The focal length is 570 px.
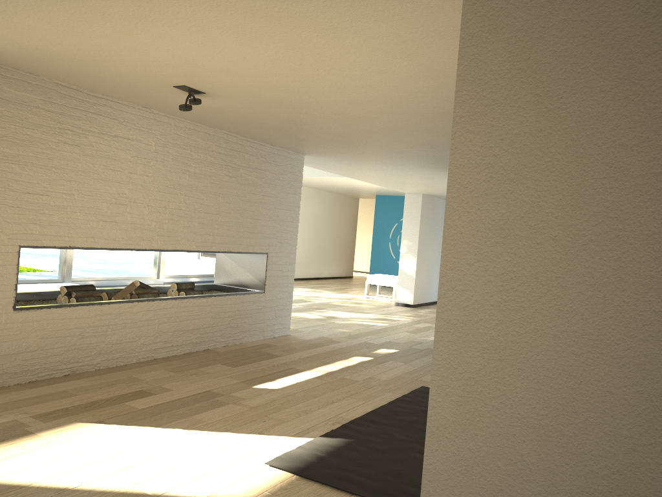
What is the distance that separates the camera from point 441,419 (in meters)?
1.60

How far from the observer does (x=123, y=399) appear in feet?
11.5

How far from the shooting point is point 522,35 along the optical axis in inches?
60.1

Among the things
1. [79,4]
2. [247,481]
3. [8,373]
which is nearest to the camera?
[79,4]

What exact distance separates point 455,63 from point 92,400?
2794 millimetres

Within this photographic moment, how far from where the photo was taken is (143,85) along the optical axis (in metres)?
3.62

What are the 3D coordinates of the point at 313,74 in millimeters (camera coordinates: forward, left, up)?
(3061, 91, 887)

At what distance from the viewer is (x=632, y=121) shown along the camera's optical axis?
4.55 ft

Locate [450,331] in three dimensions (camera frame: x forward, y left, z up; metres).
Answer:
(1.60, -0.33, -0.25)

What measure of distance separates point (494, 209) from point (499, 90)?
32 centimetres

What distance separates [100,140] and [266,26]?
211 centimetres

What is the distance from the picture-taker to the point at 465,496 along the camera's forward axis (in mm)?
1561

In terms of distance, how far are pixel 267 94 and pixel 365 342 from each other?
336 centimetres

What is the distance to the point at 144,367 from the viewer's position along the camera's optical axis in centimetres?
431

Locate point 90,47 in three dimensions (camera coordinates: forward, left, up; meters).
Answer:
(2.91, 1.22, 0.98)

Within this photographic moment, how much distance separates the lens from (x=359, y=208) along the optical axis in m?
18.6

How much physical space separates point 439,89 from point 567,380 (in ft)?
6.81

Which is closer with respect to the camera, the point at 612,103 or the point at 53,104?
the point at 612,103

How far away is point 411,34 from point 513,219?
1.16 meters

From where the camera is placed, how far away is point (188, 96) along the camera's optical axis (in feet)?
11.9

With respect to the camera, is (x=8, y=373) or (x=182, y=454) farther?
(x=8, y=373)

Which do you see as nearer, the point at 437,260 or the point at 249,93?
the point at 249,93

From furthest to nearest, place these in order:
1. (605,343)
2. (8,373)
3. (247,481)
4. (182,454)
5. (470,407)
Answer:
(8,373)
(182,454)
(247,481)
(470,407)
(605,343)
